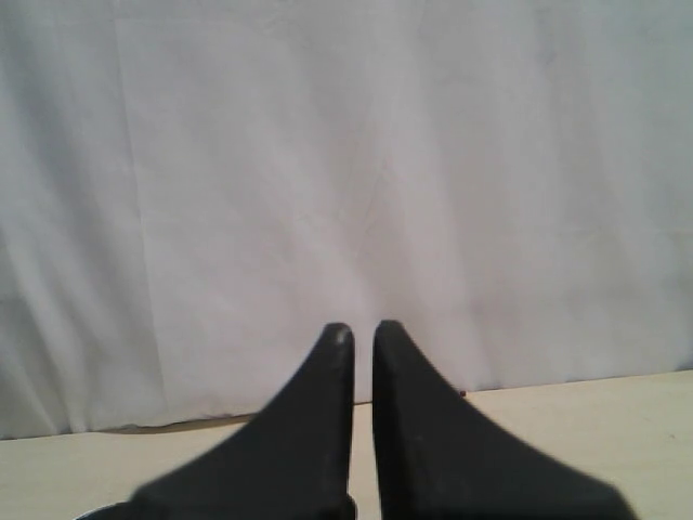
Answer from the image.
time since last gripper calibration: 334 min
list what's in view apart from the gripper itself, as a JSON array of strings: ["white curtain", "light tabletop", "dark curved rim, mostly hidden", "small red bit, mostly hidden"]
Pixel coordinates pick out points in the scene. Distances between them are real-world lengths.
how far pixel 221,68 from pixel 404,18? 0.234 m
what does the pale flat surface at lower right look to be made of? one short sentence It looks like light-coloured wood.
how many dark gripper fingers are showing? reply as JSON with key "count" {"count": 2}
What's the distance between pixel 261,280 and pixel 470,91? 0.357 m
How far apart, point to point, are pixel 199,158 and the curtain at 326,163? 0.167 m
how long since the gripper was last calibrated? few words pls 334 min
